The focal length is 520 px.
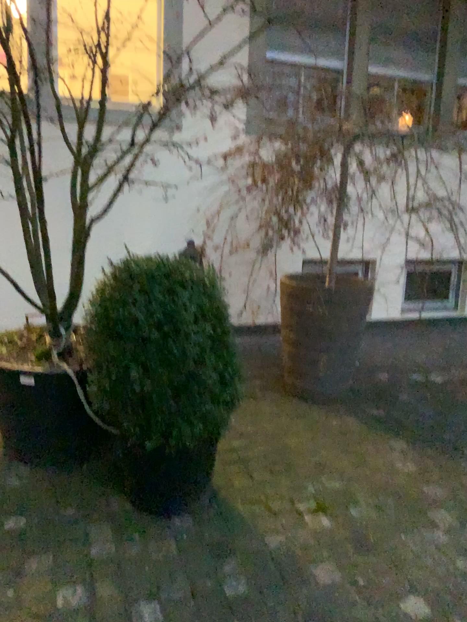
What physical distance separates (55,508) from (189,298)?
39.2 inches

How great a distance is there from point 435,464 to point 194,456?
1.17 m

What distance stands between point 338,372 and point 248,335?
120 cm

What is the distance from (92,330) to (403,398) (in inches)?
77.0

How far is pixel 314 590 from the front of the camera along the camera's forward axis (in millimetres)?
1808

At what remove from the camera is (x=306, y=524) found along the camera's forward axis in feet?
6.92

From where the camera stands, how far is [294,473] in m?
2.37

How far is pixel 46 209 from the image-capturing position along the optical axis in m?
3.74

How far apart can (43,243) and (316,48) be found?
312cm

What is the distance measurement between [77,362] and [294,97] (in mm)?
1592

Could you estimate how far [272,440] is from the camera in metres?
2.61

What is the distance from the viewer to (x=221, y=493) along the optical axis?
7.02 ft

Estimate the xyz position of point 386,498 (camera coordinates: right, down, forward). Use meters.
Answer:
(0.64, 0.81, 2.16)

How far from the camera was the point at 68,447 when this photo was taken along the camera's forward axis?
7.41 feet

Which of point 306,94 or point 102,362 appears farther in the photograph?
point 306,94

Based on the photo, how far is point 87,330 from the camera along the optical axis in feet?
6.43

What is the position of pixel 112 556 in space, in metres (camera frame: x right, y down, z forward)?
(-0.42, 0.88, 1.79)

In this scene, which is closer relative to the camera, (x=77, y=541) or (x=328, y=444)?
(x=77, y=541)

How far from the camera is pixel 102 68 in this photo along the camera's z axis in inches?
82.0

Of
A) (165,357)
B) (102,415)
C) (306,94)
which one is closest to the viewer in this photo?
(165,357)

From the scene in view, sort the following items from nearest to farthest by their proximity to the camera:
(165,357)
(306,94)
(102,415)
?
(165,357) < (102,415) < (306,94)

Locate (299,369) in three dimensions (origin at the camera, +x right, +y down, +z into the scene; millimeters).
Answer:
(412, 403, 3184)
